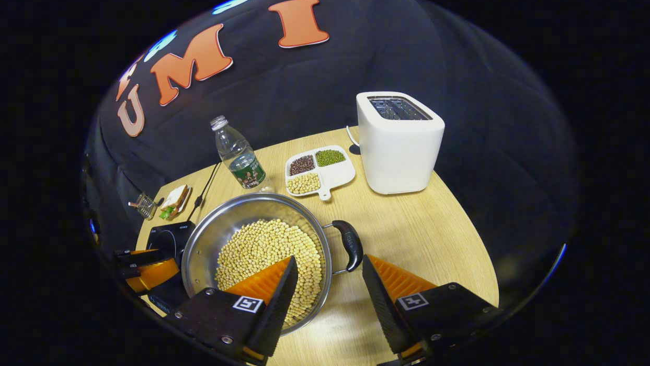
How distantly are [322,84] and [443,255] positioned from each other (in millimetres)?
649

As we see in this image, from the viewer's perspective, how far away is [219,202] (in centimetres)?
41.6

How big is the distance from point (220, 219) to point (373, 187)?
31.7 centimetres

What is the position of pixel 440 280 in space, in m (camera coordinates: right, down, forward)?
(0.178, 0.170, 0.168)

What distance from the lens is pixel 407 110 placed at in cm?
28.2

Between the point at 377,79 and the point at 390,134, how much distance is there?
0.468 meters

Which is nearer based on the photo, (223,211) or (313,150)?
(223,211)

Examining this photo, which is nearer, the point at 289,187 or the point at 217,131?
the point at 217,131

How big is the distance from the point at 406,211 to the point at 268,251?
0.266 m

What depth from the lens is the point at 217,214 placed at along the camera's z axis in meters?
0.282

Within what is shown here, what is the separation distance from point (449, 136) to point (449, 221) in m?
0.509

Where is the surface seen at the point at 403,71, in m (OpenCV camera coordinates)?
(0.300, -0.492, 0.456)

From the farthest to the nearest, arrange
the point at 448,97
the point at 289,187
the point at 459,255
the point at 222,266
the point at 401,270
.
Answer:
the point at 448,97, the point at 289,187, the point at 222,266, the point at 459,255, the point at 401,270

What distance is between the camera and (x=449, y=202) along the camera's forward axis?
0.888ft

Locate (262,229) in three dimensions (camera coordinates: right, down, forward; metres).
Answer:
(-0.123, 0.102, 0.298)

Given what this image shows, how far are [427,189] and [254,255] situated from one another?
1.230 ft

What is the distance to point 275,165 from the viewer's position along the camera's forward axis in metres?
0.488

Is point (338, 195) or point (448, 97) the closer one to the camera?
point (338, 195)

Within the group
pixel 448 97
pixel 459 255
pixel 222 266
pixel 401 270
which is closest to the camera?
pixel 401 270

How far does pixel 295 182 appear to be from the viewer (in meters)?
0.378

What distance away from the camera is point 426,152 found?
231 mm

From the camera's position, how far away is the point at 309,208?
343 mm

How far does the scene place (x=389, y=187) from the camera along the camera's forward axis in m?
0.297
